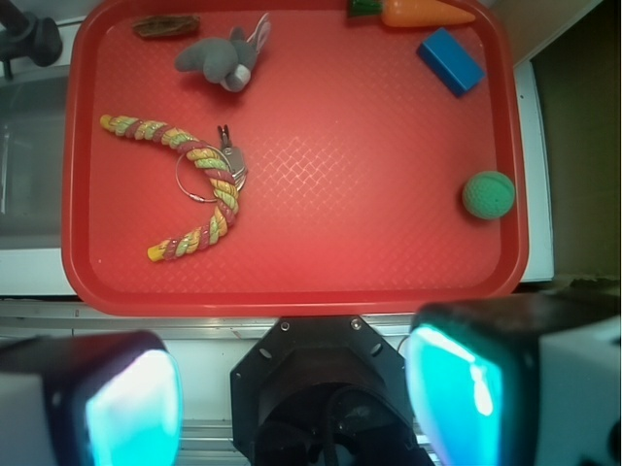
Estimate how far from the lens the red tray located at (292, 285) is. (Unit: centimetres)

about 29.2 centimetres

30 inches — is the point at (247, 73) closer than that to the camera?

yes

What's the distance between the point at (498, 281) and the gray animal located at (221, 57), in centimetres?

about 30.9 centimetres

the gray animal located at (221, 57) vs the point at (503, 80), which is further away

the point at (503, 80)

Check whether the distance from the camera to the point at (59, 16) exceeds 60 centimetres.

no

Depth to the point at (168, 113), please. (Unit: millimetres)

about 297 millimetres

